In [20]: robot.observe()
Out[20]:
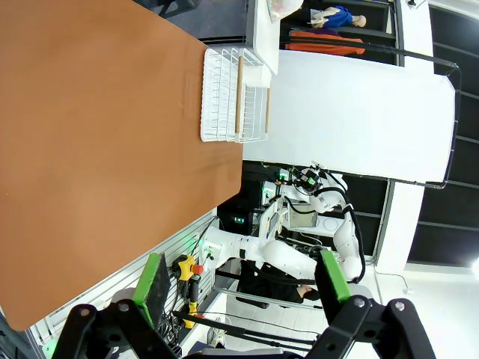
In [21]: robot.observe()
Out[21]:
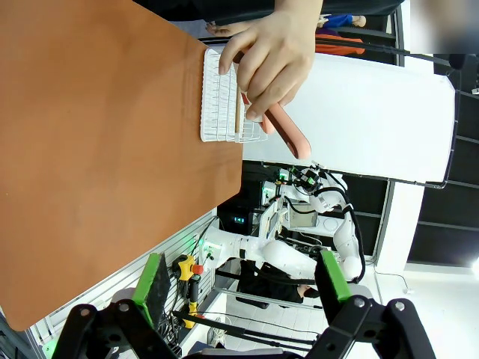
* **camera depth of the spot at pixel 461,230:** 3.6 meters
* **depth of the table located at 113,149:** 0.5 meters
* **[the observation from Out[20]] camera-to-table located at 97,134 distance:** 0.5 meters
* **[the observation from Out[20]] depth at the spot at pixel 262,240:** 1.2 meters
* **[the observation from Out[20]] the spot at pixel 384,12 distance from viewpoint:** 3.9 meters
